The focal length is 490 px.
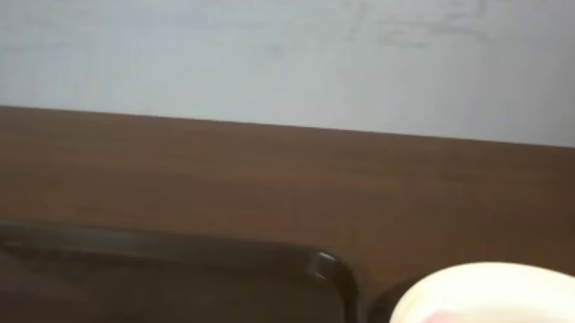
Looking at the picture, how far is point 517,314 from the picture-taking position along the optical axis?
12.90 inches

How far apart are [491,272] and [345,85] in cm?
33.8

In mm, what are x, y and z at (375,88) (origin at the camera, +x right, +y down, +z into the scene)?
(109, -90, 612)

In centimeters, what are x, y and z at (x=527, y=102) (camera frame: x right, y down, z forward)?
(29.2, -7.2, 59.9)

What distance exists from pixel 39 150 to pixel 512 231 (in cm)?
50.3

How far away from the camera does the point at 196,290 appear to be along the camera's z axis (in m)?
0.350

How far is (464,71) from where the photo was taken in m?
0.590

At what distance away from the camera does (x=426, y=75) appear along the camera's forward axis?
23.50 inches

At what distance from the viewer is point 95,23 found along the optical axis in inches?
23.85

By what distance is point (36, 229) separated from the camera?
0.392 m

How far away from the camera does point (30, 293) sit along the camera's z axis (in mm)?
339

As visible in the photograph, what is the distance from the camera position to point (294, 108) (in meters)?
0.635

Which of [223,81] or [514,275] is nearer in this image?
[514,275]

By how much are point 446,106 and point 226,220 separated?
1.089 feet

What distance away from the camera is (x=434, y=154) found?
1.905 feet

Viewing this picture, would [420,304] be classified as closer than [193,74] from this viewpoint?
Yes

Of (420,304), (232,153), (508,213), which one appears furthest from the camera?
(232,153)

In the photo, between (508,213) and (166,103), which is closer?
(508,213)

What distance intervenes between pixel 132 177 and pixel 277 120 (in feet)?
0.713

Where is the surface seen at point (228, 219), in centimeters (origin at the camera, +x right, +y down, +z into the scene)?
(-5.4, 5.3, 44.0)

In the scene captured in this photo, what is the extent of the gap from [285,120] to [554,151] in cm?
33.5

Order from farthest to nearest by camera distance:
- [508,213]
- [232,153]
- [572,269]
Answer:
[232,153] > [508,213] > [572,269]

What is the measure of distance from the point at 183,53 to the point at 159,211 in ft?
0.818
